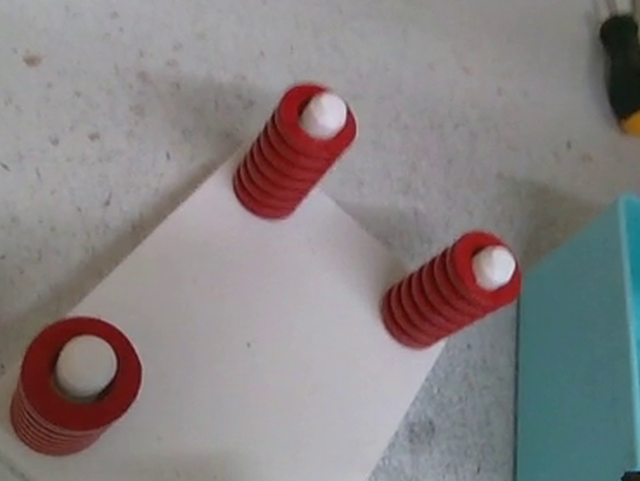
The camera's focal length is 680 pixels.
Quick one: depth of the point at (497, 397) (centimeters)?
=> 30.7 cm.
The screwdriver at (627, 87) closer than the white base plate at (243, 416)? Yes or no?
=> No.
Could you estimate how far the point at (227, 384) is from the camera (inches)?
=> 9.4 in.
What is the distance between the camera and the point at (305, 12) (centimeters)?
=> 35.9 cm.
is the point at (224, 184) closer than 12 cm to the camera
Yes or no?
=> No.
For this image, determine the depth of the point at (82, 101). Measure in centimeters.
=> 27.6 cm.
